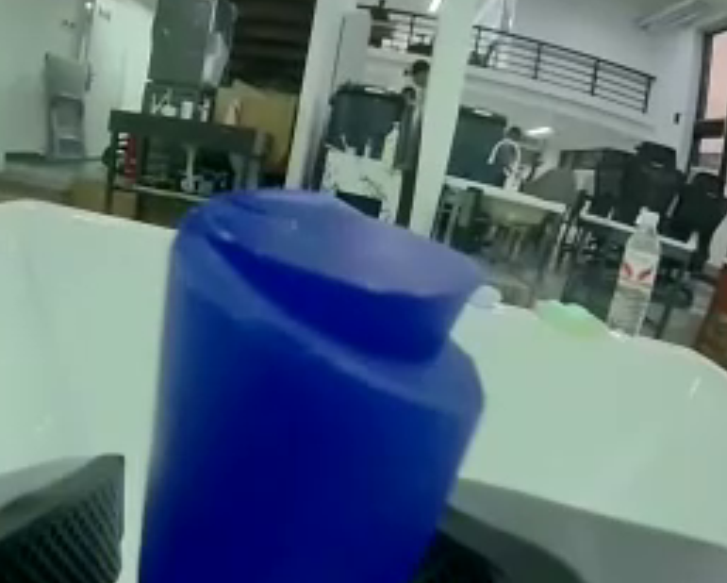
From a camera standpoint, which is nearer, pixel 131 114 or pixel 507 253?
pixel 131 114

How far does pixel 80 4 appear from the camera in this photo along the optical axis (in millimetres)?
3330

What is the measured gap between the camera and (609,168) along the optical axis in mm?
3722

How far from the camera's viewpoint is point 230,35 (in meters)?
3.104

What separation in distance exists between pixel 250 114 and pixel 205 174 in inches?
22.44

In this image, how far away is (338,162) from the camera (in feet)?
7.844

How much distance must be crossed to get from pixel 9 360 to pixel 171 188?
2.357 meters

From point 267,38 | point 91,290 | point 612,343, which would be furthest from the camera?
point 267,38

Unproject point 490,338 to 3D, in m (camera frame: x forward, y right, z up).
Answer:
(0.752, 0.217, -0.079)

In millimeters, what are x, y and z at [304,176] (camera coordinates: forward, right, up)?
(3186, -429, 875)

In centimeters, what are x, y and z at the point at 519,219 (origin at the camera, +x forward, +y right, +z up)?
(267.7, 96.2, 42.5)

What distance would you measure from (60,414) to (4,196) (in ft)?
10.073

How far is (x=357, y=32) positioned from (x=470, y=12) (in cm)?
160.0

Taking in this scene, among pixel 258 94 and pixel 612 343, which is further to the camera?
pixel 258 94

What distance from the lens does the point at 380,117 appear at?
116.50 inches

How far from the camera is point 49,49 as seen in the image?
10.247 ft

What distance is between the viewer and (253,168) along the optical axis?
2451 mm

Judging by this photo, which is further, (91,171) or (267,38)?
(267,38)

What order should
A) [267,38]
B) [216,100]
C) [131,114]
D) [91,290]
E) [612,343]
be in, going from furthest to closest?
1. [267,38]
2. [216,100]
3. [131,114]
4. [612,343]
5. [91,290]

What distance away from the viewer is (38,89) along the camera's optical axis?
3.163 meters

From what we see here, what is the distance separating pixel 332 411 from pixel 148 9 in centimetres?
650.4

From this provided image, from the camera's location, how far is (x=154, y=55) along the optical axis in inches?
108.02

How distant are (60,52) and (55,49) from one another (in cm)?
9.7
